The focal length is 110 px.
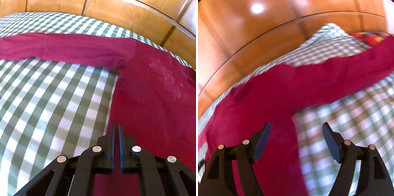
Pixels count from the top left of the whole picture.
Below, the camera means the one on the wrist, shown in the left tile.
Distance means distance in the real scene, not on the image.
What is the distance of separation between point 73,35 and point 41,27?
168 millimetres

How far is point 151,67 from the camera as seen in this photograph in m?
0.232

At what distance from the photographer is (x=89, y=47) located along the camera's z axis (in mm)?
220

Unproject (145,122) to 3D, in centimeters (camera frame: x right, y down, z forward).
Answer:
(7.1, 3.8, 15.8)

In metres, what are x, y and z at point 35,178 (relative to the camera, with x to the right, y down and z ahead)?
(-0.041, 0.047, 0.047)

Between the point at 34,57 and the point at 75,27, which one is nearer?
the point at 34,57

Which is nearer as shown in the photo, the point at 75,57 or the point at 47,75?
the point at 47,75

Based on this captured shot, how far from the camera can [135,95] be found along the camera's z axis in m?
0.184

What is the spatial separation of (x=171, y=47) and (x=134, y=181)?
1.795ft

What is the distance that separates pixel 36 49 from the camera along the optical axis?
8.06 inches

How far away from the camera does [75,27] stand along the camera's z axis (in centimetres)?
31.6

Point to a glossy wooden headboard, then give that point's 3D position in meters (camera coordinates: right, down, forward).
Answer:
(135, 6), at (0.133, -0.379, 0.335)

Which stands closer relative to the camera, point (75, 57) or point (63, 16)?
point (75, 57)

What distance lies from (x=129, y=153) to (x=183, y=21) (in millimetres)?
545

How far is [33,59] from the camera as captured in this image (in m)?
0.203

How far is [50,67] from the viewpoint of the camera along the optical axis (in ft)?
0.657

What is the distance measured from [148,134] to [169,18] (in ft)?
1.566

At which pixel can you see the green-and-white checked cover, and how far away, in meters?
(31, 105), 0.149 meters

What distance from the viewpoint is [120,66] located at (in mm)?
210
